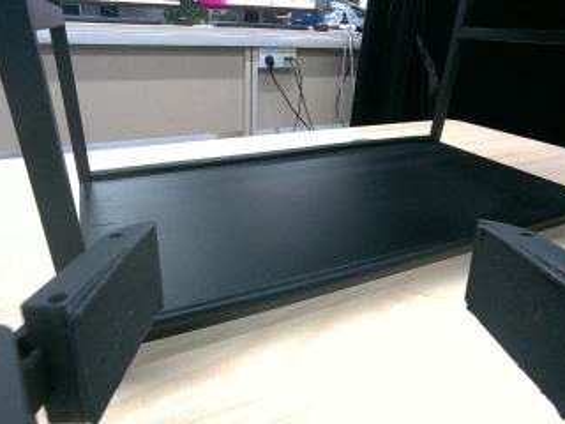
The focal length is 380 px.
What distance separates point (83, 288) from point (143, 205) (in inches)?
9.11

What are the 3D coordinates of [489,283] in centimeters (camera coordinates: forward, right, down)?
(8.8, 4.8, 1.7)

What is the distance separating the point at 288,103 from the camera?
5.150 ft

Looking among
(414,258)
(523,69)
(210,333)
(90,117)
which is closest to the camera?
(210,333)

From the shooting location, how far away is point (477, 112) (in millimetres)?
1162

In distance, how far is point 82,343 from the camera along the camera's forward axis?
63 mm

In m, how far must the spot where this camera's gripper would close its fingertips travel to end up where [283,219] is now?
0.161

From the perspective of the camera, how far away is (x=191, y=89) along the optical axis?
54.94 inches

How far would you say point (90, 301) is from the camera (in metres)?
0.066

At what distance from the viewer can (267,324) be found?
0.642 feet

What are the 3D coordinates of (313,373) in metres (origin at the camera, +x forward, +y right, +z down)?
(0.169, 0.014, 0.071)

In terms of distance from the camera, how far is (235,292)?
0.663 feet

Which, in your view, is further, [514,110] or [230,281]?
[514,110]

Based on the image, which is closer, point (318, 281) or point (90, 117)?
point (318, 281)

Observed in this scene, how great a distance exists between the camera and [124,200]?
0.293 m

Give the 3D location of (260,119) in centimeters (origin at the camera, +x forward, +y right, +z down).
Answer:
(155.7, -9.0, -37.5)

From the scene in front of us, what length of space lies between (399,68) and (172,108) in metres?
0.812

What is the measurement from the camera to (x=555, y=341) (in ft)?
0.228

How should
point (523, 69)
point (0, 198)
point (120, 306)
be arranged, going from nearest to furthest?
point (120, 306) → point (0, 198) → point (523, 69)

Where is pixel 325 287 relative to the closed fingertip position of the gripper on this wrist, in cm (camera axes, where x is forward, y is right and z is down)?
(9.5, 1.4, 3.3)

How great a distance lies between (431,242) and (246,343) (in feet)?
0.457

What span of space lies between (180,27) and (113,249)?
4.959 feet

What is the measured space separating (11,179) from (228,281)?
265mm

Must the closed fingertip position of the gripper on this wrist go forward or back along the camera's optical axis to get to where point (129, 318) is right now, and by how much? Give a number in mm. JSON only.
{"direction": "back", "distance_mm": 32}

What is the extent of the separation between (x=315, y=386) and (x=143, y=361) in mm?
76

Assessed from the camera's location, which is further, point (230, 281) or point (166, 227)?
point (166, 227)

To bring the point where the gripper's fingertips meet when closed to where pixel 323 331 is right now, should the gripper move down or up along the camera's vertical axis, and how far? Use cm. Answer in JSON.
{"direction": "down", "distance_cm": 5.2}
